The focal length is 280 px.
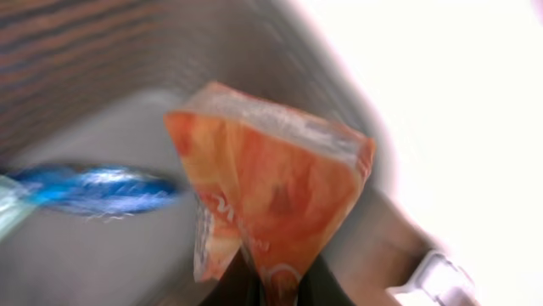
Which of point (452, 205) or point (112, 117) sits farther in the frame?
point (452, 205)

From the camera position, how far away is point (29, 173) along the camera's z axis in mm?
335

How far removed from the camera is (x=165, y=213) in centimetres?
39.0

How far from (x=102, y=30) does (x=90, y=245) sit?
0.832ft

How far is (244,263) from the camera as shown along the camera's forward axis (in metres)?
0.073

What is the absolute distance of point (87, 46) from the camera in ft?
0.904

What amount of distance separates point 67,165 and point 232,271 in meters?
0.384

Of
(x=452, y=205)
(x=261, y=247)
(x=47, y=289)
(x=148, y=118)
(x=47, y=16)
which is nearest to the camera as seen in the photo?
(x=261, y=247)

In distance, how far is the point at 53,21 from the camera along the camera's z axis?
23.4 cm

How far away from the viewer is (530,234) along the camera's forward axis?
1.556ft

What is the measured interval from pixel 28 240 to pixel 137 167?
0.469 feet

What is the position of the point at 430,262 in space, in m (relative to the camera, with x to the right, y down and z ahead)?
(0.320, 0.220, 0.555)

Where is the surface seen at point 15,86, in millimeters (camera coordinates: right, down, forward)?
(-240, -63, 255)

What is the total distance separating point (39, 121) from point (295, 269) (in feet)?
1.222

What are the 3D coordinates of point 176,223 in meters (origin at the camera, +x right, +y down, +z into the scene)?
(-0.139, 0.100, 0.392)

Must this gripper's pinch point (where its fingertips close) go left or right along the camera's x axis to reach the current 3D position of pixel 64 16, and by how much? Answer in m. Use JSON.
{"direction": "left", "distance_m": 0.181}

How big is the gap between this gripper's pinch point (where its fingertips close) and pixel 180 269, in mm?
332

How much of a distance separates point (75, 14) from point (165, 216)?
260 mm

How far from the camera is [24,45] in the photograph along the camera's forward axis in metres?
0.231

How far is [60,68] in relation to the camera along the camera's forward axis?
0.901ft

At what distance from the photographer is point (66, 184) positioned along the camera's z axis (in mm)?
347

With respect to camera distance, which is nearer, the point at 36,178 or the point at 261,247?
the point at 261,247

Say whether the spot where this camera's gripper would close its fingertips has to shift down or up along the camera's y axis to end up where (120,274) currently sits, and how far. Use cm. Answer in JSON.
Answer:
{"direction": "down", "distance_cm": 11.8}

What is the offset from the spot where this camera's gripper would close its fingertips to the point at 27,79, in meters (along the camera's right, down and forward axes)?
(-0.231, -0.104, 0.162)

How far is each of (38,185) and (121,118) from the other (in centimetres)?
13.0

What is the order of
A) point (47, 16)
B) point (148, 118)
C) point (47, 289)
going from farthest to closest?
point (148, 118) > point (47, 289) > point (47, 16)

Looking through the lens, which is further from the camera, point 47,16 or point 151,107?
point 151,107
